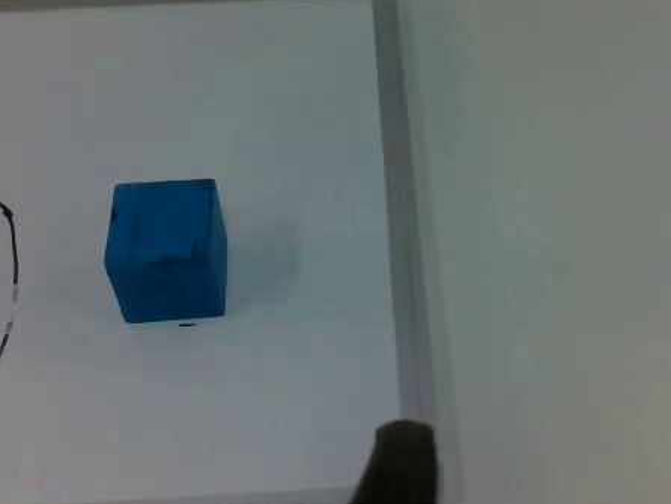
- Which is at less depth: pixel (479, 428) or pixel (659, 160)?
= pixel (479, 428)
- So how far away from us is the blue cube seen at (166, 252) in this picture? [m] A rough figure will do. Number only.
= 0.42
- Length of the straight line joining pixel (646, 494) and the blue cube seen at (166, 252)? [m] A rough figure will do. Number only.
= 0.24
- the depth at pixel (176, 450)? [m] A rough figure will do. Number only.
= 0.42
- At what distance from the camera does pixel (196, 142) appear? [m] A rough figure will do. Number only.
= 0.54
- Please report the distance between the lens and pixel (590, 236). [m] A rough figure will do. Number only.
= 0.48
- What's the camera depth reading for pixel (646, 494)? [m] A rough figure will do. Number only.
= 0.39
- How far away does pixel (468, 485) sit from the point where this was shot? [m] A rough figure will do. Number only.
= 0.40
